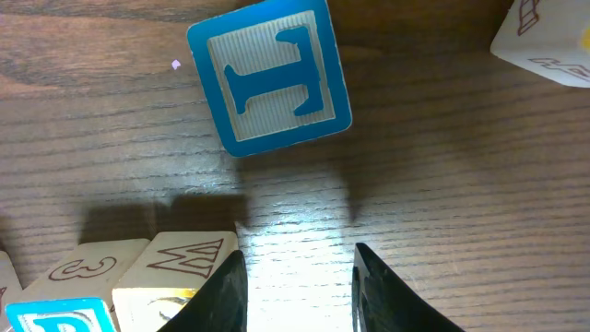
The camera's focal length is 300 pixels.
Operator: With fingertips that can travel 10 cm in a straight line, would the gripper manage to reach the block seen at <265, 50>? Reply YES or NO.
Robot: YES
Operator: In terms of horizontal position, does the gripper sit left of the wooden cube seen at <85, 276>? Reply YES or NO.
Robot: NO
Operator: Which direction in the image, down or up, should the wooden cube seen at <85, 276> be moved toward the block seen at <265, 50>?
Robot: up
